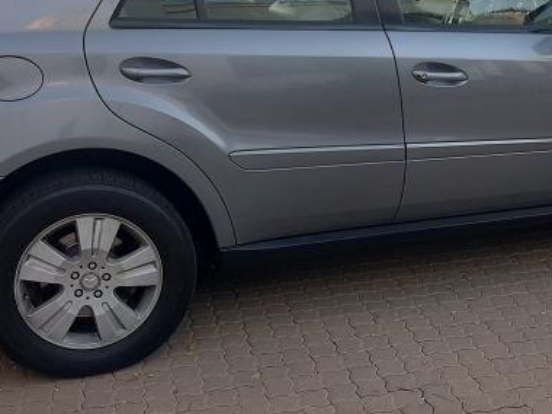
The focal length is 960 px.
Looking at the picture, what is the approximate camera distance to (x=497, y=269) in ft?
14.7

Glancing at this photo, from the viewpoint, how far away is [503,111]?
3941 millimetres

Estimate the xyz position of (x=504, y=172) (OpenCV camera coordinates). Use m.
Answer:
(0.97, -0.15, 4.02)

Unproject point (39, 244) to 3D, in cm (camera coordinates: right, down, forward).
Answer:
(-84, 13, 345)

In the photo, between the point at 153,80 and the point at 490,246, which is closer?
the point at 153,80

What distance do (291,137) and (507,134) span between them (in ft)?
3.15

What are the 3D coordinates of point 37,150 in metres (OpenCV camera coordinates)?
(-0.83, -0.20, 3.38)

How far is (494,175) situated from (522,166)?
134 mm

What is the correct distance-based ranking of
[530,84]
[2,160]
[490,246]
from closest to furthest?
[2,160] < [530,84] < [490,246]

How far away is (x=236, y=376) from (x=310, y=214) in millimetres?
695

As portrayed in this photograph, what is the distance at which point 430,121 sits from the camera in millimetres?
3845

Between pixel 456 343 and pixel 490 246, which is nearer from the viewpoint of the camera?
pixel 456 343

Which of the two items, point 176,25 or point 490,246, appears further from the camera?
point 490,246

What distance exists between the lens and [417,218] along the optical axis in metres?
4.03

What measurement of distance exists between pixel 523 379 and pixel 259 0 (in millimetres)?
1737

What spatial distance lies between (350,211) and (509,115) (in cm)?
79

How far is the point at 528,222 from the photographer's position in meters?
4.20

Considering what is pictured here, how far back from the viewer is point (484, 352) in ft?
12.2

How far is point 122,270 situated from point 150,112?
59 cm

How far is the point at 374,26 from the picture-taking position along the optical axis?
3.76 m

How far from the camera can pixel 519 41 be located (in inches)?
156

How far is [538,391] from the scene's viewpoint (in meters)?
3.41

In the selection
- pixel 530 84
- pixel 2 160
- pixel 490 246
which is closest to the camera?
pixel 2 160
